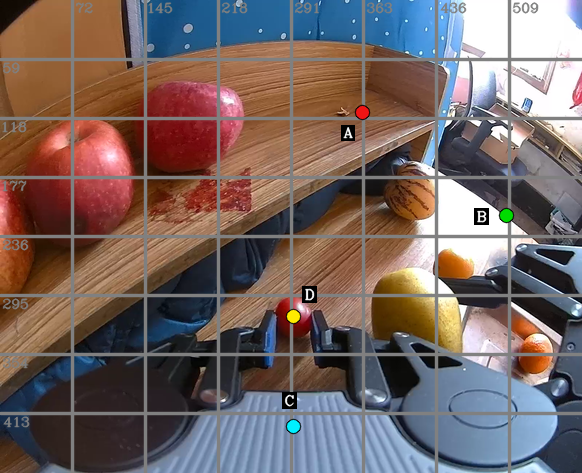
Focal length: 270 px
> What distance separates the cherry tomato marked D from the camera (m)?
0.159 meters
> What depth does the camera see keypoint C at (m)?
0.049 meters
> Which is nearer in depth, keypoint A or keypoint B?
keypoint A
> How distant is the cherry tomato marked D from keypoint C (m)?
0.110 meters
